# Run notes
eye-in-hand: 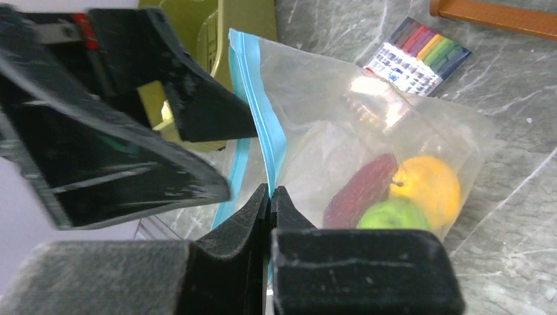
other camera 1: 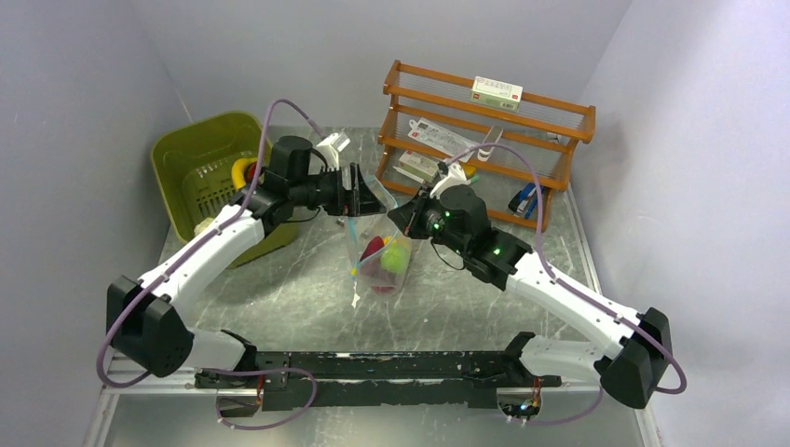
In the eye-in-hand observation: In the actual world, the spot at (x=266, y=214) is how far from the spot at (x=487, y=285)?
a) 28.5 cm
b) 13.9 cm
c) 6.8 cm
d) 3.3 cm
a
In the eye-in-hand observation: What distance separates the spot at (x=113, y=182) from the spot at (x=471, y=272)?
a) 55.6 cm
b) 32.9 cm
b
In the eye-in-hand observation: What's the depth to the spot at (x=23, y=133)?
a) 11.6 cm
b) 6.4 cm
a
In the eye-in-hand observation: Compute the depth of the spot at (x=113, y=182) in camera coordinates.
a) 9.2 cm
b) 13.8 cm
b
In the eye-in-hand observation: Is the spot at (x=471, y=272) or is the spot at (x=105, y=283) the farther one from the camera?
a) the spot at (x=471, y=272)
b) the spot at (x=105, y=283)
a
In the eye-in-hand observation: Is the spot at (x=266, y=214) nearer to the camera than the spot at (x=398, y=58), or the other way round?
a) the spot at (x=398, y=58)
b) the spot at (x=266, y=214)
b
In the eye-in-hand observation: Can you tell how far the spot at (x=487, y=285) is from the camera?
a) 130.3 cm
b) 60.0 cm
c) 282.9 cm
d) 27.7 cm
d
